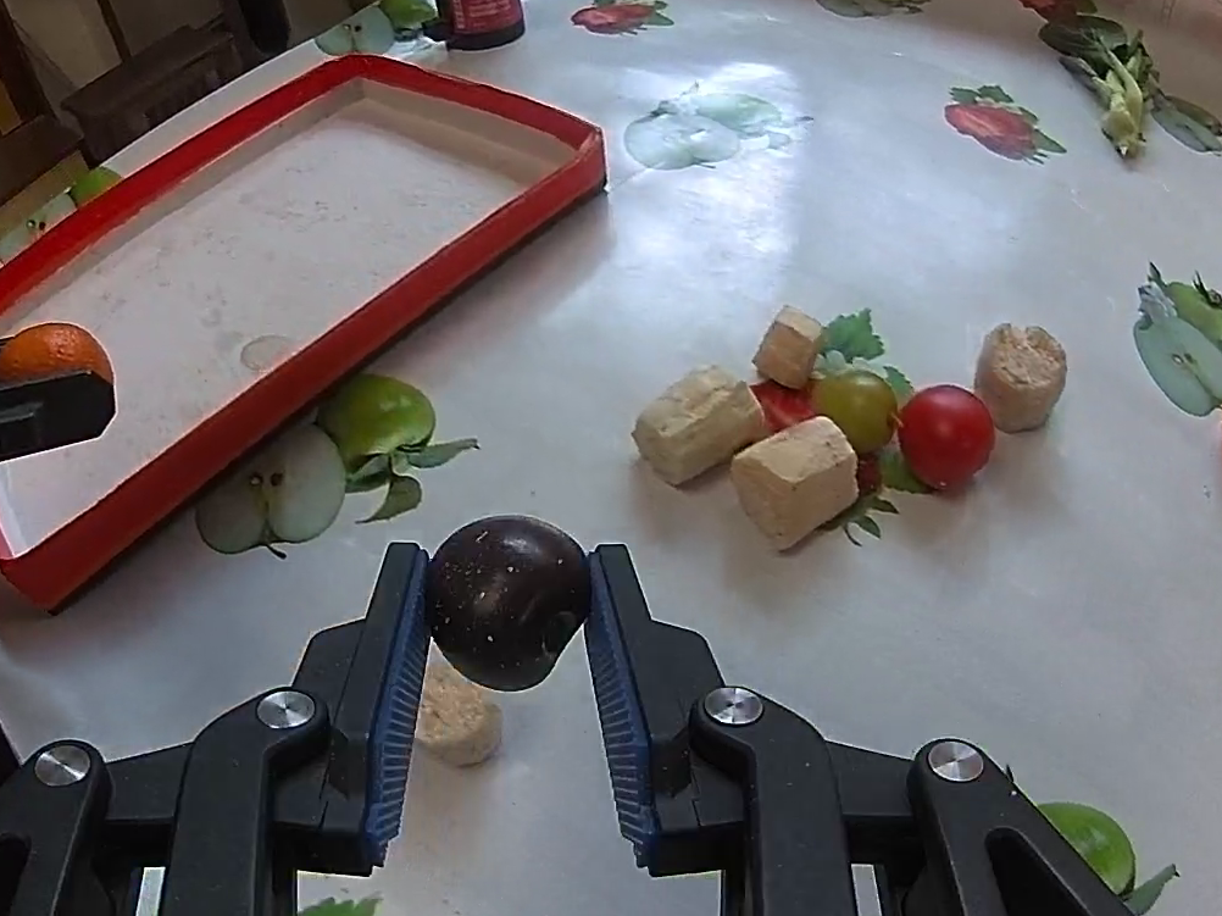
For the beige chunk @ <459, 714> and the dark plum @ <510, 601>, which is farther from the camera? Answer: The beige chunk.
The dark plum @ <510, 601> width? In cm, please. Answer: Around 2.5 centimetres.
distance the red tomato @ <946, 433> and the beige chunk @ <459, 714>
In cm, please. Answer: Around 15.9 centimetres.
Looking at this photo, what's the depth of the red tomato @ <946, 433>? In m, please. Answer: Around 0.196 metres.
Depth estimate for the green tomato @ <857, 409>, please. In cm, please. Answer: Around 21.2 centimetres.
